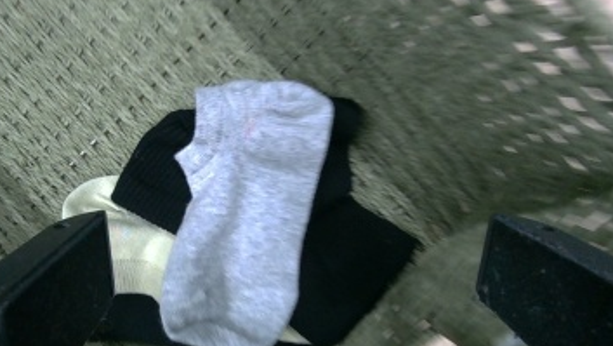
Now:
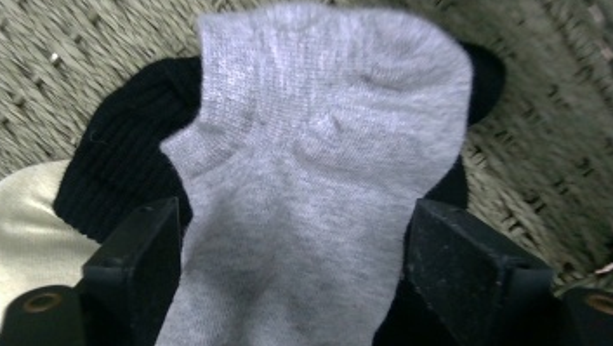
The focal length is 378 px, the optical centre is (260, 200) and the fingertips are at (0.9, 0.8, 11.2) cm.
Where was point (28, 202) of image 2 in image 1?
[96, 197]
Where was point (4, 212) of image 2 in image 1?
[82, 202]
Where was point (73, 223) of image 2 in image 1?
[123, 204]
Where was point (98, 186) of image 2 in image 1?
[138, 183]
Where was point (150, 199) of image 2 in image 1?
[168, 190]
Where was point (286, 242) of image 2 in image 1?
[244, 205]
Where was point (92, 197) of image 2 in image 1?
[135, 189]
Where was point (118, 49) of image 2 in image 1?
[153, 112]
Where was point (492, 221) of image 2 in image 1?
[381, 204]
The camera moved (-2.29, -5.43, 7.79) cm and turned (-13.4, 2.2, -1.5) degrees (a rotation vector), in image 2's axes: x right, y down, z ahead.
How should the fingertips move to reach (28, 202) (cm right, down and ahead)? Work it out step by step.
Same point in image 1: (96, 197)
Lens distortion: small
Without the rotation = (96, 197) rotated by (13.4, -2.2, 1.5) degrees = (74, 101)
Disparity in y = 101 - 202 = -101 px
Pixels from centre = 101 - 200 = -99 px
Depth = (focal length * move down - pixels from centre * move ahead) / disparity = (378 * (-5.43) - (-99) * 7.79) / (-101) = (-2052.54 - (-771.21)) / (-101) = -1281.33 / (-101) = 12.7 cm
Right of the camera = (x - centre x) * depth / focal length = (28 - 260) * 12.7 / 378 = -7.8 cm
Down from the camera = (y - centre y) * depth / focal length = (202 - 200) * 12.7 / 378 = 0.1 cm
From the fingertips = (right, down, depth) - fingertips = (-7.8, 0.1, 12.7) - (0.9, 0.8, 11.2) = (-8.7, -0.7, 1.5) cm
Between the fingers? no
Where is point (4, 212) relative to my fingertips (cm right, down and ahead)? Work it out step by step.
Same point in image 1: (82, 202)
Lens distortion: small
Without the rotation = (82, 202) rotated by (13.4, -2.2, 1.5) degrees = (60, 106)
Disparity in y = 106 - 212 = -106 px
Pixels from centre = 106 - 200 = -94 px
Depth = (focal length * move down - pixels from centre * move ahead) / disparity = (378 * (-5.43) - (-94) * 7.79) / (-106) = (-2052.54 - (-732.26)) / (-106) = -1320.28 / (-106) = 12.5 cm
Right of the camera = (x - centre x) * depth / focal length = (4 - 260) * 12.5 / 378 = -8.5 cm
Down from the camera = (y - centre y) * depth / focal length = (212 - 200) * 12.5 / 378 = 0.4 cm
From the fingertips = (right, down, depth) - fingertips = (-8.5, 0.4, 12.5) - (0.9, 0.8, 11.2) = (-9.4, -0.4, 1.3) cm
Between the fingers? no
